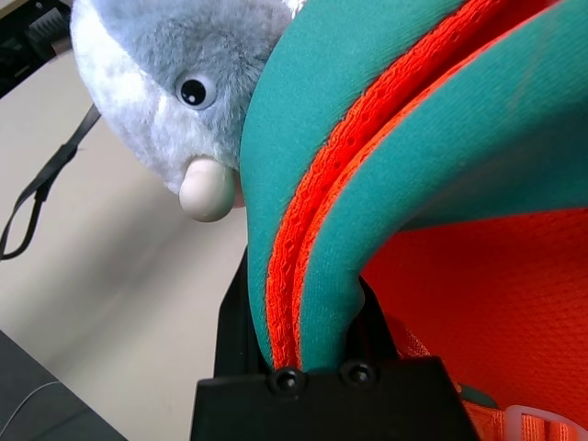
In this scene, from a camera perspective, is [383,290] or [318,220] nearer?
[318,220]

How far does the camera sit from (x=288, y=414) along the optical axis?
0.063 meters

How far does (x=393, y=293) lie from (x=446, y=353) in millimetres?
35

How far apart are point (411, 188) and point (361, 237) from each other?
1.2 cm

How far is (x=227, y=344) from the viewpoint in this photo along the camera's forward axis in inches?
3.13

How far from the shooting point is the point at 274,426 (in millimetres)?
61

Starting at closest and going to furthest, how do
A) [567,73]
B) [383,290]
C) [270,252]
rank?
[567,73] → [270,252] → [383,290]

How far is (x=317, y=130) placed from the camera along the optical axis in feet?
0.209

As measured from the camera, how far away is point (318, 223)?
6.5cm

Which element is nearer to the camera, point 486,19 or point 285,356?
point 486,19

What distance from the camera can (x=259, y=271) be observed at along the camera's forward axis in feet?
0.237

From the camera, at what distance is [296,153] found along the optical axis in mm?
66

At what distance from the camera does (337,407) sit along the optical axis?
63 mm

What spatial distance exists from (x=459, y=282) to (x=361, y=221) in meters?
0.090

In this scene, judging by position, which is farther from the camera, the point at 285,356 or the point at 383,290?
the point at 383,290

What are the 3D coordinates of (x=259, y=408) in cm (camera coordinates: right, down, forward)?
(-0.5, 3.3, 6.4)

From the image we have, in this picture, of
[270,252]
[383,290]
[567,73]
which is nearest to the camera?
[567,73]

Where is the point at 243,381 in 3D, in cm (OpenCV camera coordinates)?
(-0.9, 3.1, 6.8)

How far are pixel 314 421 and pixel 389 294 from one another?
0.085 m

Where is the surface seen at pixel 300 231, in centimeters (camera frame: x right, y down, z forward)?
(0.2, 0.2, 6.7)

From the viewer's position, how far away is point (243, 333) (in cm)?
8.0

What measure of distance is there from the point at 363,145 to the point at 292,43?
0.084 ft
